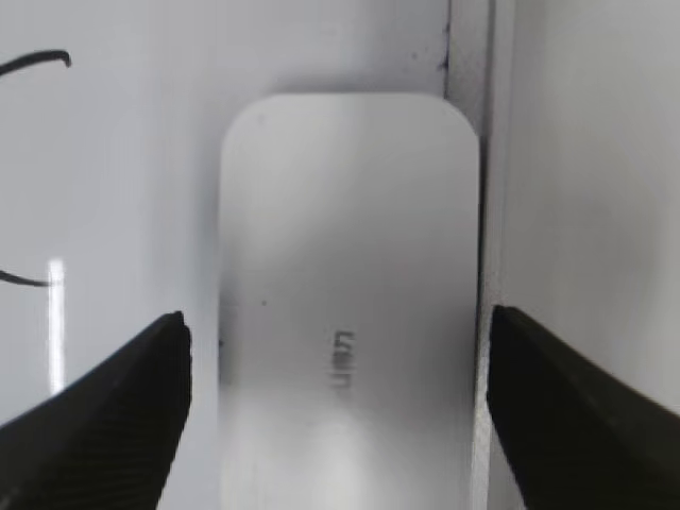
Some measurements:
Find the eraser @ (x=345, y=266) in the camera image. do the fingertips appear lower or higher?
lower
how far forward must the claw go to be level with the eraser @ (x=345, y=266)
0.8 centimeters
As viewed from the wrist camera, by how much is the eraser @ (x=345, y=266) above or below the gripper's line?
up by 1.6 centimeters
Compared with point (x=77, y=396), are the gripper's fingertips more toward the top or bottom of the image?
top
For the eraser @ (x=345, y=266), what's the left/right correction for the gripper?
right by 0.2 centimeters
